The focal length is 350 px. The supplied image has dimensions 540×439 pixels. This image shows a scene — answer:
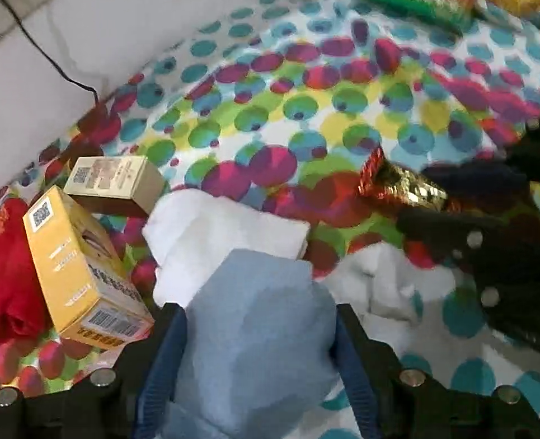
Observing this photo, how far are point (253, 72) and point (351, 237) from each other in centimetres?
14.6

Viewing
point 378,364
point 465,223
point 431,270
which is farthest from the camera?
point 431,270

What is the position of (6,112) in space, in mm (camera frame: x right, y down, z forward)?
(-226, -92, 222)

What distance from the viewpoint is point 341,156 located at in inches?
7.25

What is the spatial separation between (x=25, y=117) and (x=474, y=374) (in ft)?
1.19

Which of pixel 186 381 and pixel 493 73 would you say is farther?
pixel 493 73

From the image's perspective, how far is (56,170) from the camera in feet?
0.76

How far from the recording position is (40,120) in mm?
251

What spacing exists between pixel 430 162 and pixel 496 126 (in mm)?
58

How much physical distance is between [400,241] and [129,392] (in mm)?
131

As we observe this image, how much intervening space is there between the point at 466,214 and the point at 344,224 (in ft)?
0.20

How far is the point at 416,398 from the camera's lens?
66mm

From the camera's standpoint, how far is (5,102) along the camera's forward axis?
21.6cm

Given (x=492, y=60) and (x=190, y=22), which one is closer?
(x=492, y=60)

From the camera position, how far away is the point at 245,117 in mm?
213

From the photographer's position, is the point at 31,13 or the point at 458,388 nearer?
the point at 458,388

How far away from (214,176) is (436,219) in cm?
12.1

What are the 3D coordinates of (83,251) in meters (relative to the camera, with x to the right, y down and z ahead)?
(-0.082, 0.014, 0.135)

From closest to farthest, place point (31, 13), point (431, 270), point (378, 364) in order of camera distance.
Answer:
point (378, 364), point (431, 270), point (31, 13)

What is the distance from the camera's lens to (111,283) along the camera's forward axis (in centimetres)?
14.1

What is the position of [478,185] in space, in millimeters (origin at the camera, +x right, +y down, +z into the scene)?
(95, -15, 136)

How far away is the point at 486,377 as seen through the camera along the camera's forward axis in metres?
0.12

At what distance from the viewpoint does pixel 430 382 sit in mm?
71
